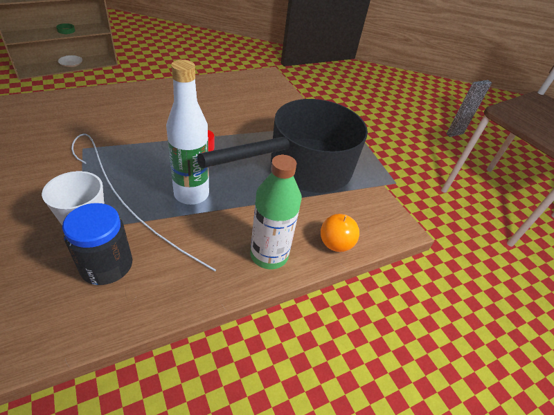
* **closest between the jar seen at (97, 243) and the pot seen at (309, 132):** the jar
* **camera-to-surface at (492, 337) distance:** 1.346 m
* **the bottle seen at (187, 137) camera distance:** 0.542 m
* **the jar seen at (97, 243) to the bottle seen at (187, 137) straight line:** 0.189 m
* **range to the surface at (322, 61):** 2.754 m
